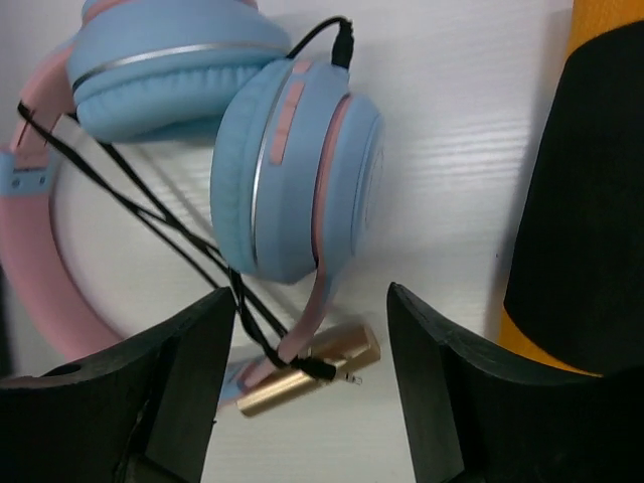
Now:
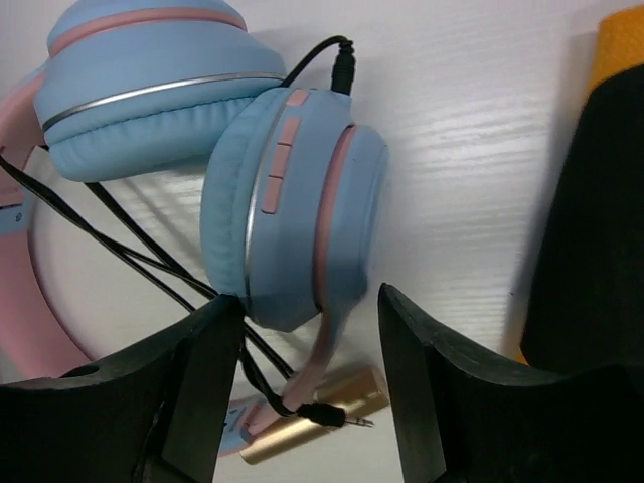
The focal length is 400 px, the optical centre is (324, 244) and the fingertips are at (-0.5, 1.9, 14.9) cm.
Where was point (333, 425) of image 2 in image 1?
[325, 378]
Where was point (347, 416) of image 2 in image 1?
[337, 372]
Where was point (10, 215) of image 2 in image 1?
[34, 177]
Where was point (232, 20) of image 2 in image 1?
out of view
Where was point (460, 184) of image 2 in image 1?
[447, 161]
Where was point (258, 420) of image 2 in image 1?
[254, 375]
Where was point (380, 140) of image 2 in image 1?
[374, 108]
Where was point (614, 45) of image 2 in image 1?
[587, 16]
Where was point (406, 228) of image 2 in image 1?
[397, 198]
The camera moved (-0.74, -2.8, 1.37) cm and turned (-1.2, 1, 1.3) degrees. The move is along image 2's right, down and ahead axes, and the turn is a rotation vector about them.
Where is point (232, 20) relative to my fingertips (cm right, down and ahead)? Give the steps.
In image 1: out of view, so can't triangulate
Depth by eye ≈ 13.4 cm
Right of the camera = (x - centre x) · depth / focal length = (232 - 324) · 13.4 / 400 = -3.1 cm
Down from the camera = (y - centre y) · depth / focal length = (20 - 244) · 13.4 / 400 = -7.5 cm
Offset = (right, down, depth) - fingertips = (-3.1, -7.5, 13.4) - (-0.5, 1.9, 14.9) = (-2.6, -9.4, -1.5) cm
Would the fingertips close on that exact spot? no
